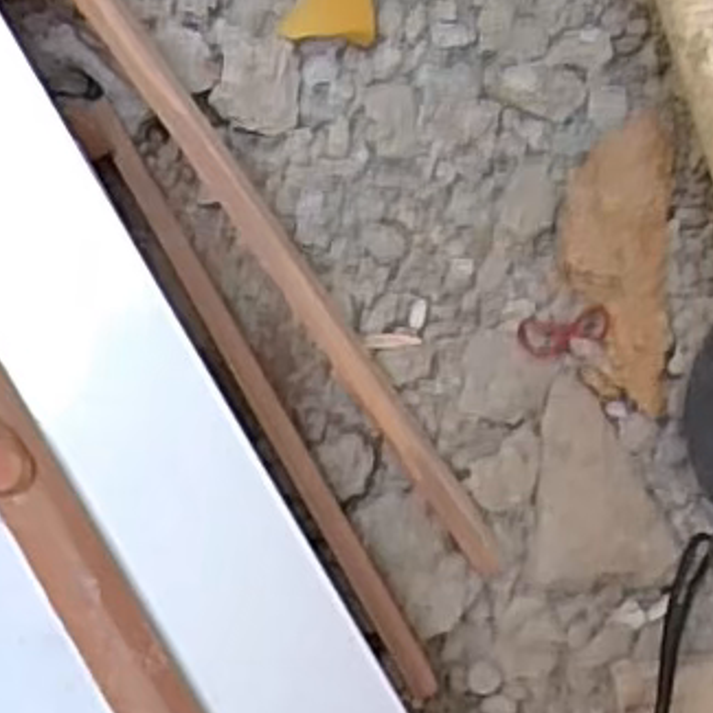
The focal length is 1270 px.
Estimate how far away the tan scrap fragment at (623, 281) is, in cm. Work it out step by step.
Edge pixels: (650, 108), (646, 415)
Real size: about 10.8 cm
Size in the image = sqrt((650 - 646)^2 + (415 - 108)^2) = 307 px
Distance from the camera = focal length * real size / size in the image = 1270 * 10.8 / 307 = 44.7 cm
